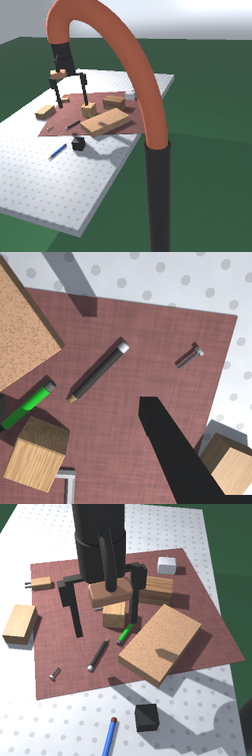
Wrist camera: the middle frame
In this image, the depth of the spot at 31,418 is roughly 23.2cm.
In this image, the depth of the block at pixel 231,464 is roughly 25.0cm.
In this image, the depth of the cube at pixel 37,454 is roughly 20.1cm.
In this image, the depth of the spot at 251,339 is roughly 24.6cm.
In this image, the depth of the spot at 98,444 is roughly 25.8cm.
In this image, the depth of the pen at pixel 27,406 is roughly 22.4cm.
